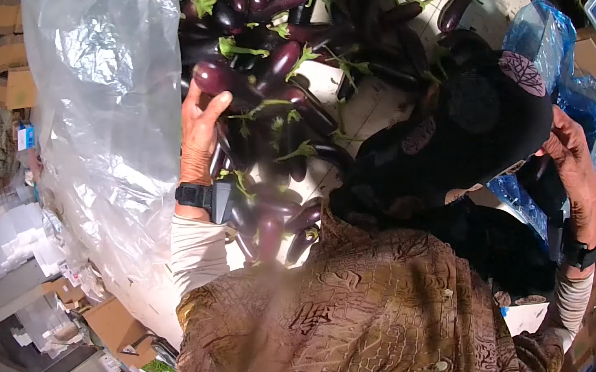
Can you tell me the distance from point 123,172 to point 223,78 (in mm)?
343

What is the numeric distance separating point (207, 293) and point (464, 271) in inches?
13.03

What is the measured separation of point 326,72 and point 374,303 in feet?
1.902

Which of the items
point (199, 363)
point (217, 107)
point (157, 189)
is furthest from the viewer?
point (157, 189)

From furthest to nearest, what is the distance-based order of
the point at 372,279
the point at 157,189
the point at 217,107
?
the point at 157,189, the point at 217,107, the point at 372,279

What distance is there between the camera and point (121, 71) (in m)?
0.291

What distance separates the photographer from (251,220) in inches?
30.81

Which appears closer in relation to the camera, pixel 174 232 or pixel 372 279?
pixel 372 279

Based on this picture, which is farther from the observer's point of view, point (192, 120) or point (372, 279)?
point (192, 120)

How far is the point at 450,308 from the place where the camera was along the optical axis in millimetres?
194

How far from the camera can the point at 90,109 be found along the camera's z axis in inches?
13.88

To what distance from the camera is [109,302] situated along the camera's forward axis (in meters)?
1.721

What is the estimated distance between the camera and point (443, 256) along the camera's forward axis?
0.266m

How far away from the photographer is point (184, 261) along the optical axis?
34.4 cm

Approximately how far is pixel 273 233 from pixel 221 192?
0.435 metres

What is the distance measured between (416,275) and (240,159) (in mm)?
569

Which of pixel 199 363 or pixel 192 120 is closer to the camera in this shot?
pixel 199 363

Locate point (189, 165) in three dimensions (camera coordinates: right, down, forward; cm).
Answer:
(-16.8, -3.1, 36.4)

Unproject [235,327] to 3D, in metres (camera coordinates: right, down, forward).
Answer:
(-0.058, 0.146, 0.221)

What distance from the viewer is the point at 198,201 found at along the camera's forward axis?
14.31 inches

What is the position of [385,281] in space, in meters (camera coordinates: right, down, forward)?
(0.101, 0.109, 0.258)

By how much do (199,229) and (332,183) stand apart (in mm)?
445

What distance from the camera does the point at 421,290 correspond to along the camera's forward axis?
0.232 metres
